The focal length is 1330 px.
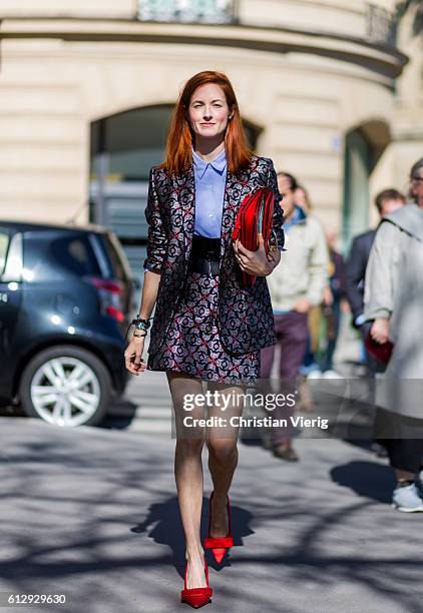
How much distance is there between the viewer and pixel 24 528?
6.21 metres

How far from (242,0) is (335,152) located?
267cm

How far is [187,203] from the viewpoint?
5.11 metres

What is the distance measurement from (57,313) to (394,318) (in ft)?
13.5

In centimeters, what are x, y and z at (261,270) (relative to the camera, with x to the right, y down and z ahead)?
(19, -13, 498)

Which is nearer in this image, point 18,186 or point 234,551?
point 234,551

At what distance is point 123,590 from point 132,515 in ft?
5.27

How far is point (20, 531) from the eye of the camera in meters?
6.13

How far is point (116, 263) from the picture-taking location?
1096 centimetres

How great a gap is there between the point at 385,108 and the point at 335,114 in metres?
1.74

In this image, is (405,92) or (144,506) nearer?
(144,506)

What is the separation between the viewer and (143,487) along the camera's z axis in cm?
756

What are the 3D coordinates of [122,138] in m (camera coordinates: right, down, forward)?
(-1.28, -2.42, 19.08)

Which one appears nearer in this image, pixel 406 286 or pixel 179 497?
pixel 179 497

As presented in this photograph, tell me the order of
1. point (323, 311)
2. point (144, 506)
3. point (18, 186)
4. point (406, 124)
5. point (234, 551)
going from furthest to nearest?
point (406, 124)
point (18, 186)
point (323, 311)
point (144, 506)
point (234, 551)

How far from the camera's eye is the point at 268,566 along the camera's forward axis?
5.61m

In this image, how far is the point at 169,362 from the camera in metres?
5.09

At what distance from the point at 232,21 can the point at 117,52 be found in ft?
5.41

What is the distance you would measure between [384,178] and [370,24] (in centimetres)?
350

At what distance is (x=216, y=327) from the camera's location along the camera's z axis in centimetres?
510

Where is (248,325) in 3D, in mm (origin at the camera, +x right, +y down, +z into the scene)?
(141, 72, 5121)

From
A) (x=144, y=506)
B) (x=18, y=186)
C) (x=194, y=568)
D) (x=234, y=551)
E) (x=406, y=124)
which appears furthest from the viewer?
(x=406, y=124)

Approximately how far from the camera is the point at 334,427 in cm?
1074
